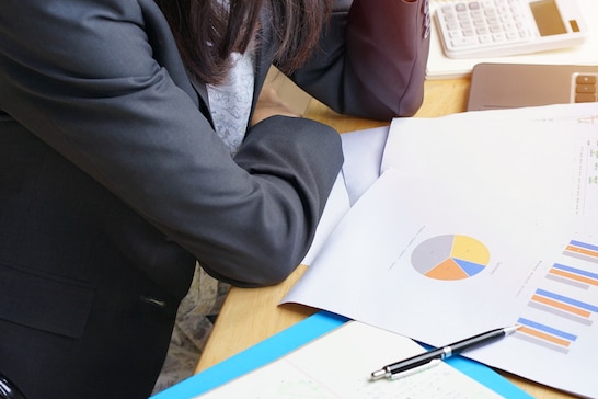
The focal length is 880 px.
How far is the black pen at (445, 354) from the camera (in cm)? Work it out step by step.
Edges: (370, 378), (519, 328)
Real span across the view: about 14.0 cm
Span in the image = sqrt((519 - 370)^2 + (378 - 328)^2) = 157 px
Depth = focal length * real span / span in the image = 880 * 14.0 / 157 = 78.5 cm
